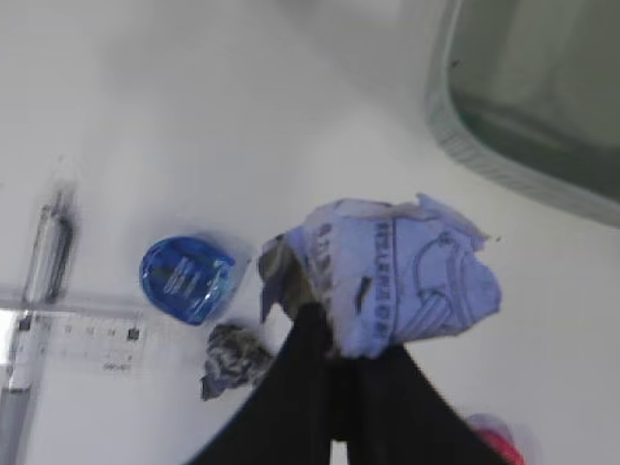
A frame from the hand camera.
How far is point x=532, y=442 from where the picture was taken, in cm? about 32.4 cm
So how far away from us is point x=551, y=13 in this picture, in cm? about 32.3 cm
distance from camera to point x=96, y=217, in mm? about 323 mm
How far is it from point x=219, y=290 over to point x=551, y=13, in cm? about 22.2 cm
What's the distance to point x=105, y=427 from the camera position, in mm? about 321 mm
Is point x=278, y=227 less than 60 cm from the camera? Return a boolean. true
